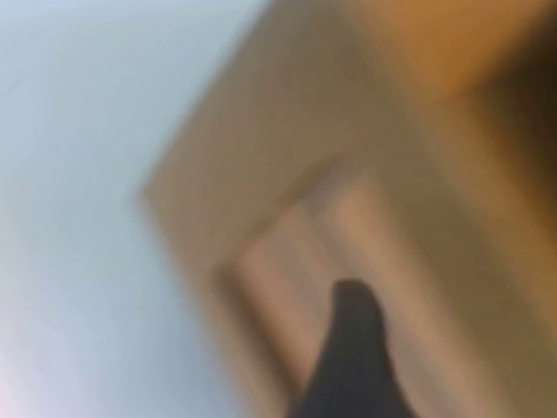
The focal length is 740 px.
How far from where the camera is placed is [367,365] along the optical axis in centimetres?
8.7

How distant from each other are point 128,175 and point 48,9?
0.377 ft

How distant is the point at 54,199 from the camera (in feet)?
1.397

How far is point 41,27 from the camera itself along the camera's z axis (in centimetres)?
44.6

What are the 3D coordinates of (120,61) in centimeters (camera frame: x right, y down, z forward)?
(-10.0, -9.4, 46.8)

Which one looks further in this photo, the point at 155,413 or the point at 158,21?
the point at 158,21

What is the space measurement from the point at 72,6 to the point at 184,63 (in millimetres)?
79

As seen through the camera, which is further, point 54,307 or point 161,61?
point 161,61

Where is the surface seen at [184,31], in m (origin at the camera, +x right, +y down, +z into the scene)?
(-0.065, -0.123, 0.507)

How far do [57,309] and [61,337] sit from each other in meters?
0.016

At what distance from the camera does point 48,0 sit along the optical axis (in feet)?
1.494

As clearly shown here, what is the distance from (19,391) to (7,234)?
0.286ft

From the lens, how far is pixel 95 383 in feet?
1.249

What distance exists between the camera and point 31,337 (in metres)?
0.374

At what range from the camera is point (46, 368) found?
0.369 meters

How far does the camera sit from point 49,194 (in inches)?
16.72
